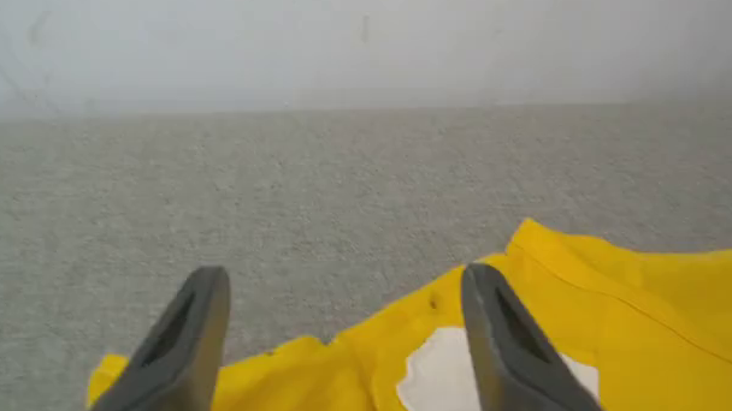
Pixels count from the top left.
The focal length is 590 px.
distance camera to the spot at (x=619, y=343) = 21.3 centimetres.
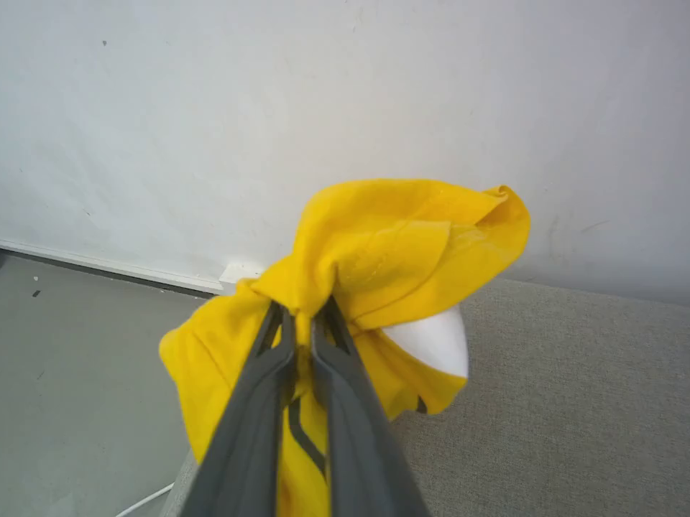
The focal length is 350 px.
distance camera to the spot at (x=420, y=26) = 29.6 centimetres.
